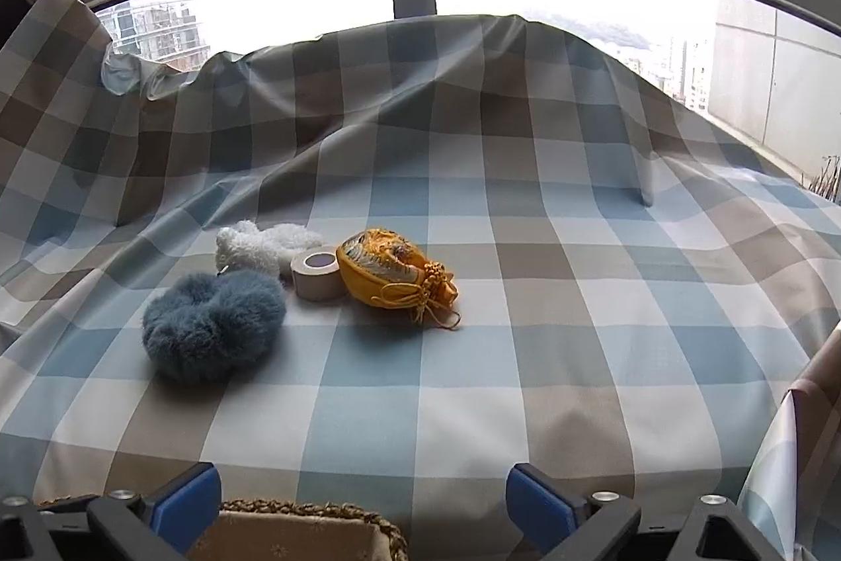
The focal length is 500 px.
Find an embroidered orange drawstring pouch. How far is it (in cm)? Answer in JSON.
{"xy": [385, 271], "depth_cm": 32.6}
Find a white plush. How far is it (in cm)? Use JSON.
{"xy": [268, 251], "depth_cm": 38.0}
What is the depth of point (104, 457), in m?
0.279
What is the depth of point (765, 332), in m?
0.294
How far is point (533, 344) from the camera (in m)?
0.319
